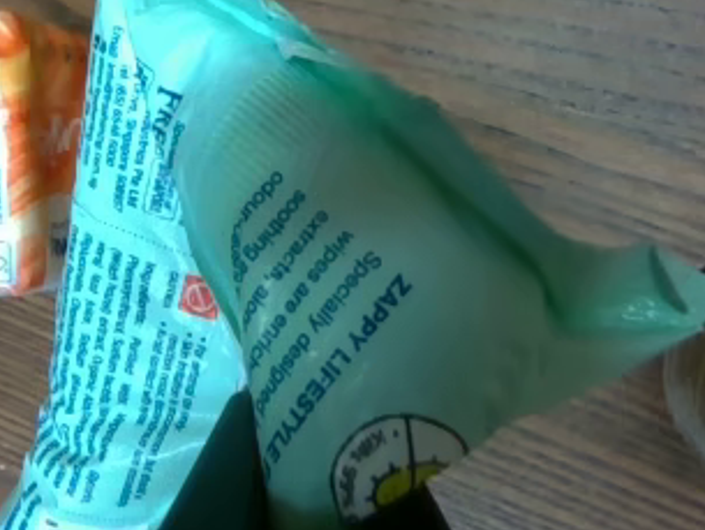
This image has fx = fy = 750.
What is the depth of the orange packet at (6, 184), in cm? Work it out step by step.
True size ≈ 7.2 cm
Edge pixels: (6, 12), (6, 292)
Apparent size = 292 - 12 = 280 px
Depth = focal length * true size / apparent size = 750 * 7.2 / 280 = 19.3 cm
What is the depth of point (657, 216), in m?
0.206
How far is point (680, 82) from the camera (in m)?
0.206
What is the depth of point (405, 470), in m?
0.069
